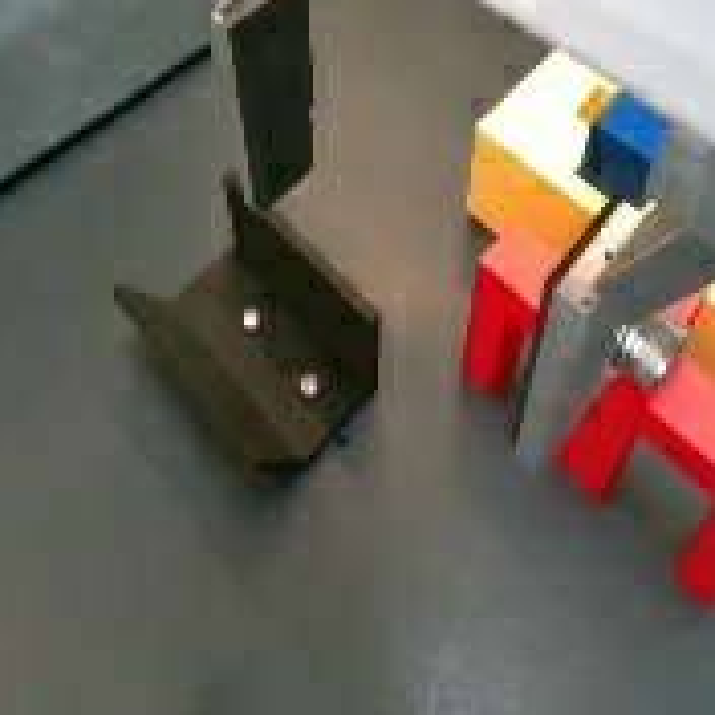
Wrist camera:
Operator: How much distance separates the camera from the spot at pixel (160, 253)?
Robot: about 0.412 metres
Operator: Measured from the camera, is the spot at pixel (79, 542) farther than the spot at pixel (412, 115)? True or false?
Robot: false
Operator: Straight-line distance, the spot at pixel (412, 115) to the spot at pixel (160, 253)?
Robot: about 0.196 metres
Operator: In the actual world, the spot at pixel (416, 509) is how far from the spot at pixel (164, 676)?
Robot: about 0.136 metres
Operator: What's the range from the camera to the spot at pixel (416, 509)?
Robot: about 0.324 metres
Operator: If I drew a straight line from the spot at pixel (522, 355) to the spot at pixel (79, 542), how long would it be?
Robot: about 0.252 metres
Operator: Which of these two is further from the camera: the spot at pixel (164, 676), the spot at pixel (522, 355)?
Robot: the spot at pixel (522, 355)
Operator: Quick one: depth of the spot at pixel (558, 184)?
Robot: about 0.358 metres
